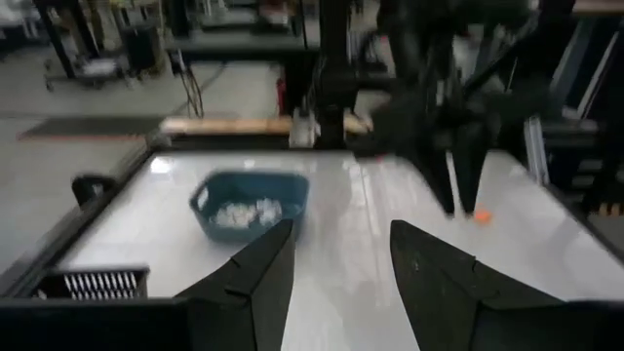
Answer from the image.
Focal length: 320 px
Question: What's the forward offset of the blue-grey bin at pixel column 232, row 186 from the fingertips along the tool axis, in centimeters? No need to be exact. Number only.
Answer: 35

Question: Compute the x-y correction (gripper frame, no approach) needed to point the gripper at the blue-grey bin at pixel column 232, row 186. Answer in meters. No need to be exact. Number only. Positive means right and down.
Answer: (-0.14, 0.12)

